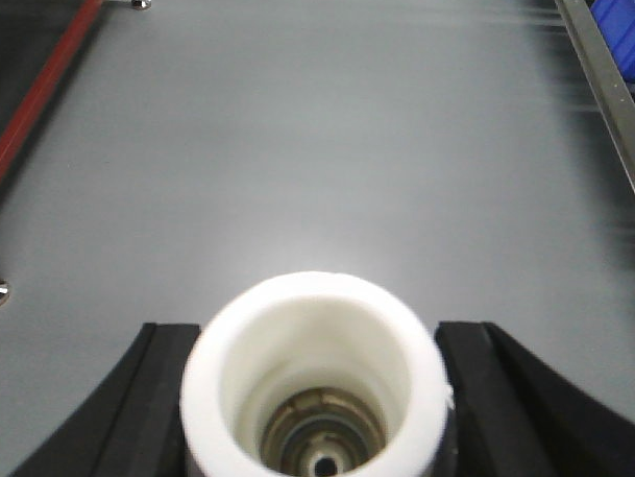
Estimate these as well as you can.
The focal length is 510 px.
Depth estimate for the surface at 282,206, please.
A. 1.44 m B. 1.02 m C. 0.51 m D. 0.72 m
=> A. 1.44 m
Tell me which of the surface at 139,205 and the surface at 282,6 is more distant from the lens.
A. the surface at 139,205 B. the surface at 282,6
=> B. the surface at 282,6
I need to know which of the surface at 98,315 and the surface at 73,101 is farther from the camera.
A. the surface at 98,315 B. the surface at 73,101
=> B. the surface at 73,101
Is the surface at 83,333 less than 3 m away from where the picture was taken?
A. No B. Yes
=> B. Yes
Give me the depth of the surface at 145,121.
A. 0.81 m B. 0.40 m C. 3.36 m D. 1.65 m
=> D. 1.65 m
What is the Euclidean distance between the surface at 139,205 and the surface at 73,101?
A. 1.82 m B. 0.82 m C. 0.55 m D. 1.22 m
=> C. 0.55 m
